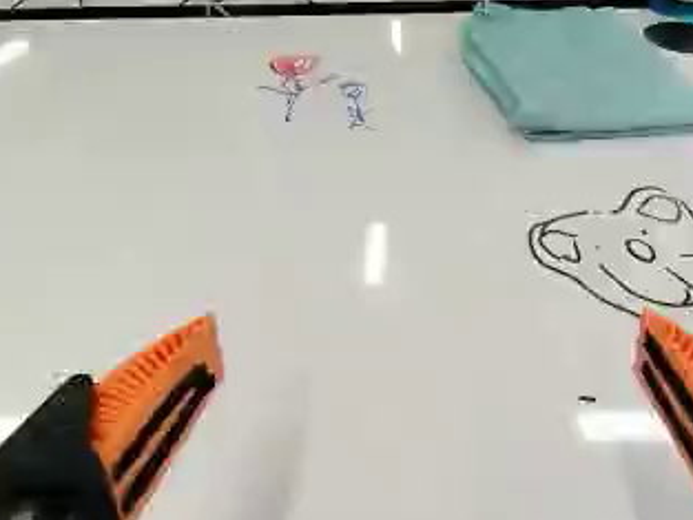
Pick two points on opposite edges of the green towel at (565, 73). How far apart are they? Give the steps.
Real size ≈ 20.6 cm
Edge pixels: (468, 68), (685, 80)
Apparent size = sqrt((685 - 468)^2 + (80 - 68)^2) = 217 px
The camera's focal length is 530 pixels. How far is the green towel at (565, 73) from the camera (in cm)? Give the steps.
Depth = focal length * real size / apparent size = 530 * 20.6 / 217 = 50.3 cm
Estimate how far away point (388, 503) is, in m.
0.221
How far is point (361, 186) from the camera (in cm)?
39.2
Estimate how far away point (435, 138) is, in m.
0.442
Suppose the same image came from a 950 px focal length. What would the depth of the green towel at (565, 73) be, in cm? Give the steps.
Depth = focal length * real size / apparent size = 950 * 20.6 / 217 = 90.2 cm
